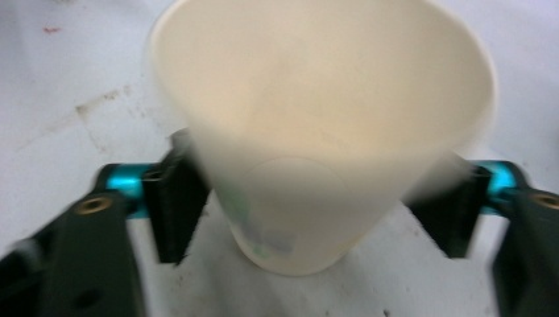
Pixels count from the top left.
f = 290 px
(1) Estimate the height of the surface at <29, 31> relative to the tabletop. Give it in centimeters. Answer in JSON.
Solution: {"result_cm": 0.0}
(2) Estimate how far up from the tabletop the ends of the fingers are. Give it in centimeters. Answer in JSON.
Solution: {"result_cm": 2.0}
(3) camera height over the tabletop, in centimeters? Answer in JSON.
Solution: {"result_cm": 11.6}
